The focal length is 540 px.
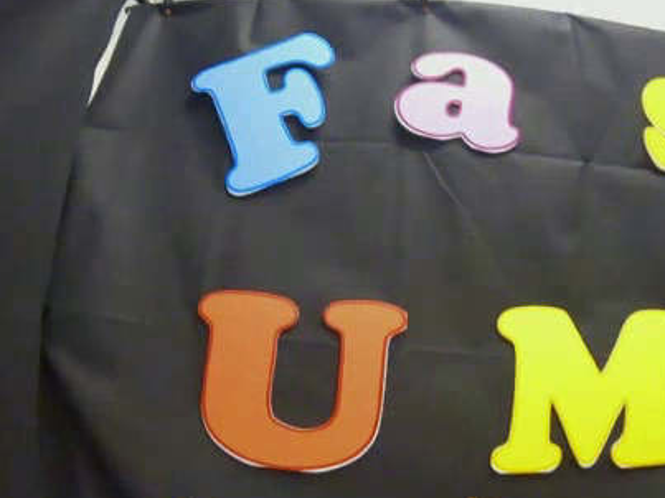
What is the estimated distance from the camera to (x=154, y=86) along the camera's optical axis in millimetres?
951

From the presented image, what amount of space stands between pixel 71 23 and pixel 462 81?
0.742 metres

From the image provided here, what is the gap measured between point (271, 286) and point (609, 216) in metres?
0.586

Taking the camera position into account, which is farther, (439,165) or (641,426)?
(439,165)

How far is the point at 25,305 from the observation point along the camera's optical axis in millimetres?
710

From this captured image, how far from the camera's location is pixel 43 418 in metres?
0.703

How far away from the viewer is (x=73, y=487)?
2.266 ft

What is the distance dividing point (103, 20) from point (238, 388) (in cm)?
82.6

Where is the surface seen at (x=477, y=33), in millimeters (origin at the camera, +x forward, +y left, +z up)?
(962, -288, 502)

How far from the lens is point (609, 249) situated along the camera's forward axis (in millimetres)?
797

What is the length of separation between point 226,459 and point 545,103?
2.914 feet

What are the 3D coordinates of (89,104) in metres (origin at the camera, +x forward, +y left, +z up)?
(0.906, 0.467, 0.321)

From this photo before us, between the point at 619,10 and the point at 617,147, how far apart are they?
54.3 cm

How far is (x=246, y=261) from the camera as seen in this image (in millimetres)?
838

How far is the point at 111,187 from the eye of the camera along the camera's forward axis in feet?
2.805

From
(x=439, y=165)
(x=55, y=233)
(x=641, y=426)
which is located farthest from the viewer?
(x=439, y=165)

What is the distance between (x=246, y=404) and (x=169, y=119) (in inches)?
23.60

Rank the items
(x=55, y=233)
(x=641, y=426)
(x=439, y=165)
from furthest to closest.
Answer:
(x=439, y=165), (x=55, y=233), (x=641, y=426)

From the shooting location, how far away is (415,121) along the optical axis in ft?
2.955

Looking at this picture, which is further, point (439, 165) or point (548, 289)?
point (439, 165)

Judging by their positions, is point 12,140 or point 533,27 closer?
point 12,140

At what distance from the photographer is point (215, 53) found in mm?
983

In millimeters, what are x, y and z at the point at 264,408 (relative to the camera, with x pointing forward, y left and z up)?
(741, 102, -266)
